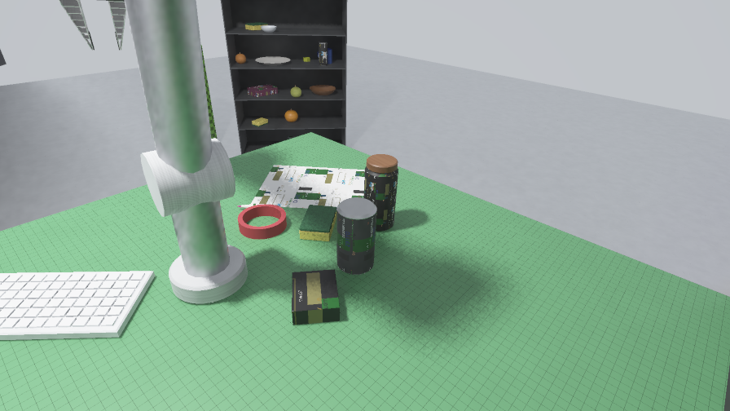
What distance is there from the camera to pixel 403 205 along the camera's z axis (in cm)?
90.5

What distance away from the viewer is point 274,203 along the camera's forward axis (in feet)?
2.923

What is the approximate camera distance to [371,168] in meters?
0.744

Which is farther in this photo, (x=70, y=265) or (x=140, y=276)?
(x=70, y=265)

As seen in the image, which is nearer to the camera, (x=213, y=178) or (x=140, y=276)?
(x=213, y=178)

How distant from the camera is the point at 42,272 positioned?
2.136ft

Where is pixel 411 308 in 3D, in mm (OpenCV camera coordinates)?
(73, 163, 629)

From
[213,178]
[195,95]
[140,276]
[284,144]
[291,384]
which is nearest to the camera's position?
[195,95]

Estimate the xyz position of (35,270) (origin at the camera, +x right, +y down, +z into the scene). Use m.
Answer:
(-0.559, 0.110, 0.676)

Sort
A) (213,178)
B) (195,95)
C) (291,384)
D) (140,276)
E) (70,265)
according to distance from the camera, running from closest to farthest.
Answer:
(195,95) < (291,384) < (213,178) < (140,276) < (70,265)

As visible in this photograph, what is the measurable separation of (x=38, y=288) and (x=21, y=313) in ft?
0.175

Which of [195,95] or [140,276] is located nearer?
[195,95]

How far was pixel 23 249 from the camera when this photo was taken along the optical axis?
28.41 inches

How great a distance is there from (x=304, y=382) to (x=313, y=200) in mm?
466

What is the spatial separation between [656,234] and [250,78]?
8.084 ft

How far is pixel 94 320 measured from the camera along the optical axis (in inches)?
22.23

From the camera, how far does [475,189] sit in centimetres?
230.8

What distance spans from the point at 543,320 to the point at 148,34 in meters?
0.648

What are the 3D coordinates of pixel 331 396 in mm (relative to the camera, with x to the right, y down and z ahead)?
(-42, 238, 496)

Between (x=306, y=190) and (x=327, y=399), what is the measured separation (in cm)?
54.1

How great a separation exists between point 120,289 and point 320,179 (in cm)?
50.3

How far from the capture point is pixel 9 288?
0.616 metres

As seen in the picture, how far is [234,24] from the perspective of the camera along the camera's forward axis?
7.927ft
